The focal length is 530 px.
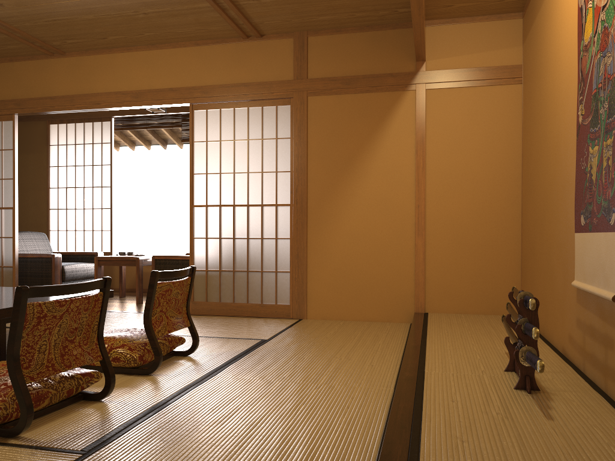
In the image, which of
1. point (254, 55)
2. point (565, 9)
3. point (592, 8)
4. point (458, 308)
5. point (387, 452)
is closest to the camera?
point (387, 452)

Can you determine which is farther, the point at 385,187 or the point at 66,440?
the point at 385,187

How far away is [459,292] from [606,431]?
2.63 m

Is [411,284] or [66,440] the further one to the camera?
[411,284]

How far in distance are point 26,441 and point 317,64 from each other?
3.68 m

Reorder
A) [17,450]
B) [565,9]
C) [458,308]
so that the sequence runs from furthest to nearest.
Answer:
[458,308]
[565,9]
[17,450]

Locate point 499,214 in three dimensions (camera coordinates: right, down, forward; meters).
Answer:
(1.54, -0.21, 4.27)

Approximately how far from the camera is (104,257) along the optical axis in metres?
5.71

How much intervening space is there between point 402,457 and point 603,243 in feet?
4.15

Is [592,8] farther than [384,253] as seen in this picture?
No

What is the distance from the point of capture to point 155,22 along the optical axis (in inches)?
175

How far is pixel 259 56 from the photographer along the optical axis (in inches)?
186

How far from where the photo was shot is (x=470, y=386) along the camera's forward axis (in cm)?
224

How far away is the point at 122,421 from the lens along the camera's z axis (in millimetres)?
2078

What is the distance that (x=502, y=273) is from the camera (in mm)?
4267

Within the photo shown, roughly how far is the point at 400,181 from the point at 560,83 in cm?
165

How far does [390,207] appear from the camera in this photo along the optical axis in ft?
14.7

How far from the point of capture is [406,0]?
4000mm

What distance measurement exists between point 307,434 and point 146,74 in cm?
408

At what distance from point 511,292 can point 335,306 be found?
7.34ft

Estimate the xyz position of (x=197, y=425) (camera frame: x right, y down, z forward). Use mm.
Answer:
(-422, 705, 2038)

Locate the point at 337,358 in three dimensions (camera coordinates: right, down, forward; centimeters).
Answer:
(18, 70, 317)

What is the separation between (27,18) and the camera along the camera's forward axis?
436 cm
